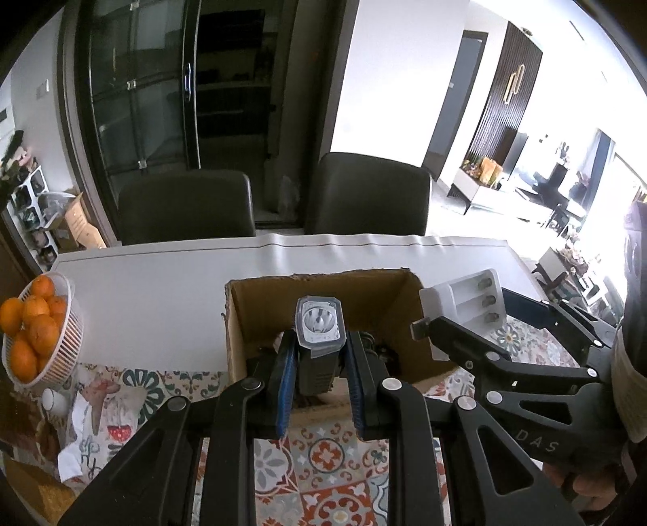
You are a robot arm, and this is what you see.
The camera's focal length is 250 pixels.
Quick one: depth of point column 429, row 353? Answer: 28.7 centimetres
distance from camera to point column 477, row 223? Answer: 222.9 centimetres
How far would I have to move to get from point column 396, row 257 to point column 481, row 297 in a straight line? Answer: 41.1 centimetres
Let me know the depth of point column 396, row 257. Answer: 55.9 centimetres
Does point column 385, row 150 lie farther from the camera than point column 194, row 86? Answer: Yes
Tell me if point column 523, row 237 is farther away than point column 481, row 297. Answer: Yes
